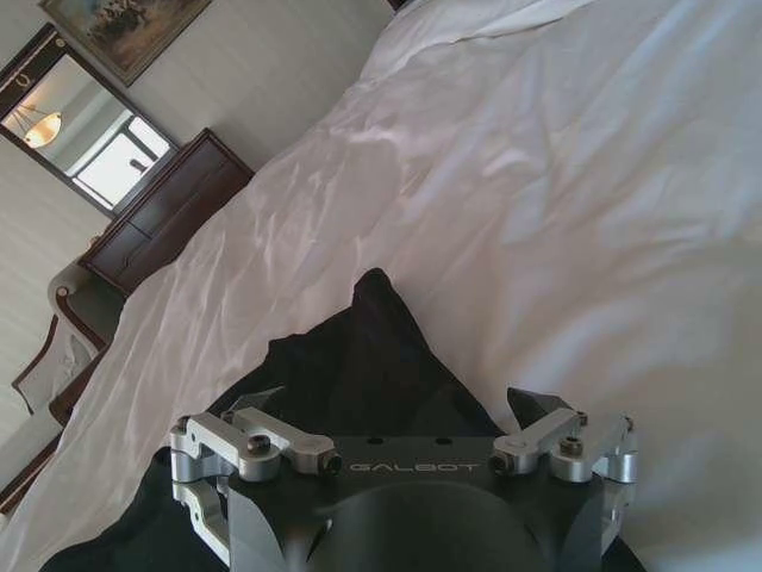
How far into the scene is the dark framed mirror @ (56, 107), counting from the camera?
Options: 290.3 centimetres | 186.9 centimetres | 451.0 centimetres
290.3 centimetres
